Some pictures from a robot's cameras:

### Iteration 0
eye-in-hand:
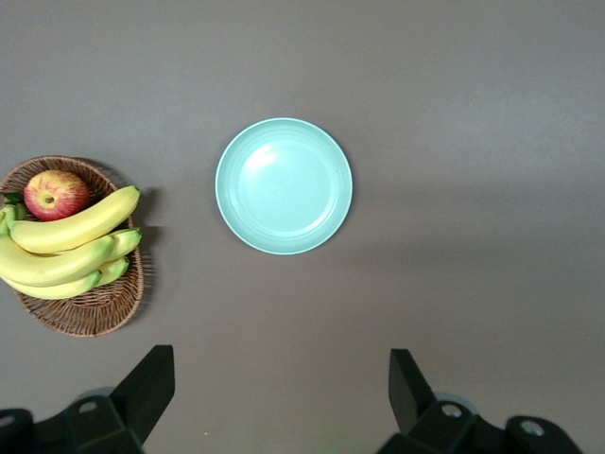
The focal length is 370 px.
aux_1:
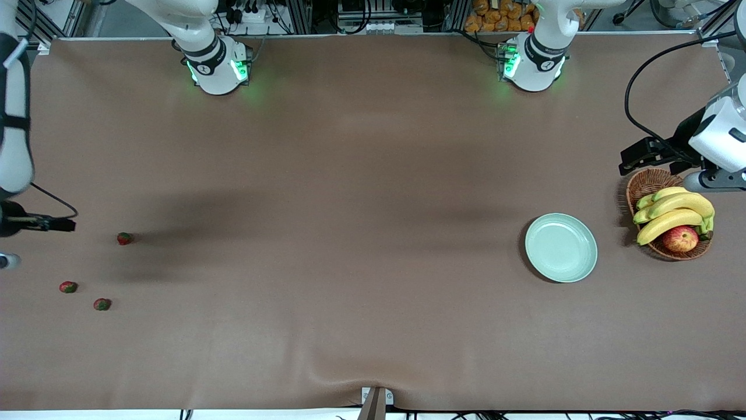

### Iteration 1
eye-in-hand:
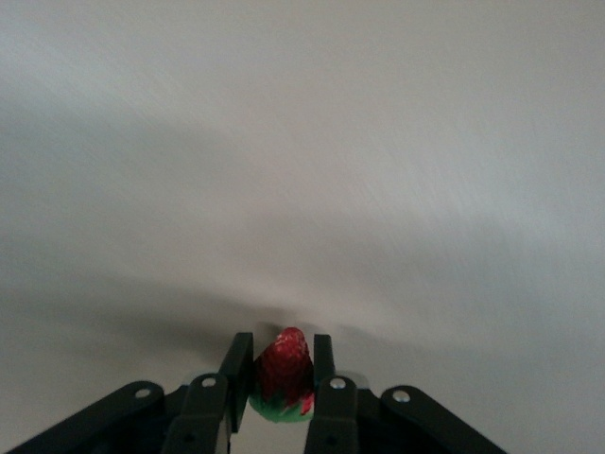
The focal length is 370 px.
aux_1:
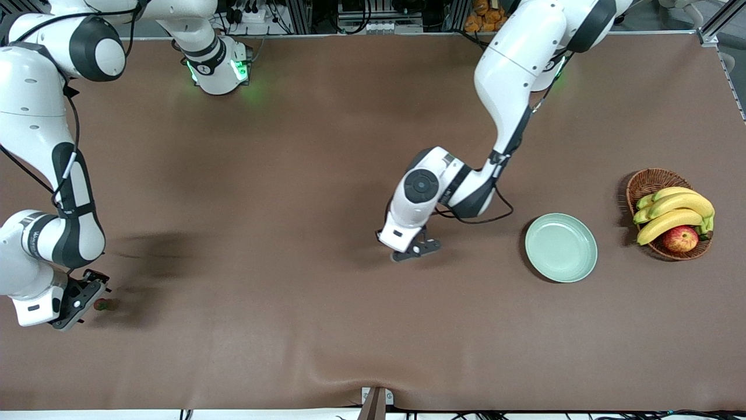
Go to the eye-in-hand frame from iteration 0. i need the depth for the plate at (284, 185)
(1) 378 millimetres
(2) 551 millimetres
(2)
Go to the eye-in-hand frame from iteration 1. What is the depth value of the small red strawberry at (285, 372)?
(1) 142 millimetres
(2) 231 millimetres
(1)
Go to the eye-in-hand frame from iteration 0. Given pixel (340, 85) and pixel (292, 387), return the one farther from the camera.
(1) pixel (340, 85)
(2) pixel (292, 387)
(2)
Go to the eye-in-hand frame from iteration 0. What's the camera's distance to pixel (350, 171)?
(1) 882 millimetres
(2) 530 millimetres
(2)
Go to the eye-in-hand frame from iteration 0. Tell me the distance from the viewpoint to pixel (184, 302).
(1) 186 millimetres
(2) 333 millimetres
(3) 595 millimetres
(3)
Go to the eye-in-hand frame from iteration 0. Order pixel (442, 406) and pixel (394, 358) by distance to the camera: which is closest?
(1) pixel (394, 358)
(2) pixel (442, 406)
(2)
